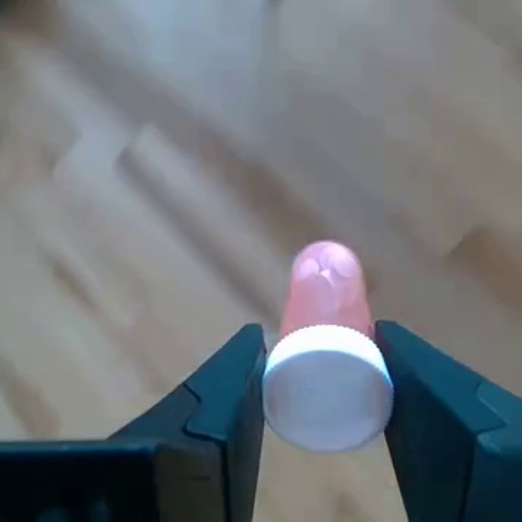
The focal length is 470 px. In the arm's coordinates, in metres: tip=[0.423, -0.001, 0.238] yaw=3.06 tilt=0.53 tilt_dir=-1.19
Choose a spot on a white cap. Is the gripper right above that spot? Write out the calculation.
White cap: at (328, 390)
Where the gripper would land: (322, 340)
Offset right in the picture ≈ 0.005 m
Offset up in the picture ≈ -0.008 m
Picture right, in the arm's axes = (cos(yaw), sin(yaw)) = (cos(3.06), sin(3.06)) = (-0.997, 0.082)
Picture up, in the arm's axes = (-sin(yaw), cos(yaw)) = (-0.082, -0.997)
Move = offset right * picture right + offset up * picture up = 0.005 * (-0.997, 0.082) + (-0.008) * (-0.082, -0.997) = (-0.004, 0.008) m
New position = tip + move = (0.423, -0.001) + (-0.004, 0.008) = (0.419, 0.007) m
Length of the move = sqrt((-0.004)^2 + 0.008^2) = 0.009 m
Lined up (within 0.02 m)? 0.009 < 0.02, so yes
